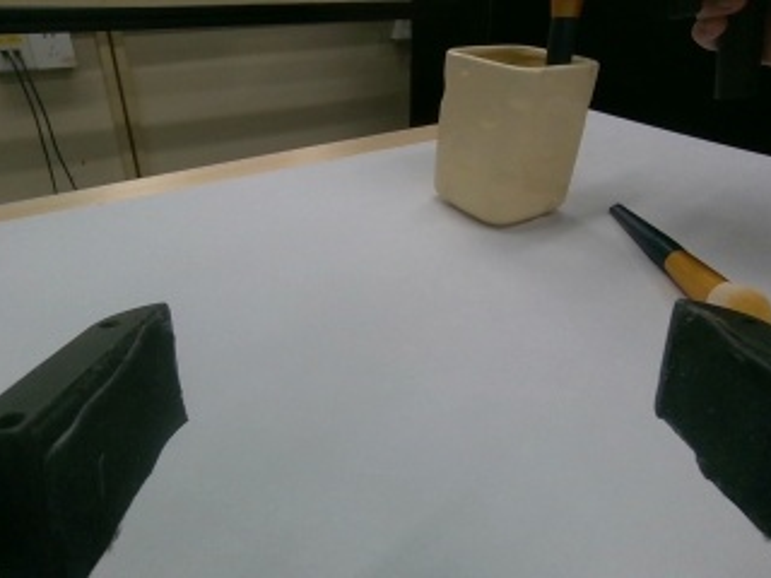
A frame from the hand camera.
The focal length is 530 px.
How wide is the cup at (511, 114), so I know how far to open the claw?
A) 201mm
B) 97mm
B
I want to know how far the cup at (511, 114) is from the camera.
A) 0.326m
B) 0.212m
A
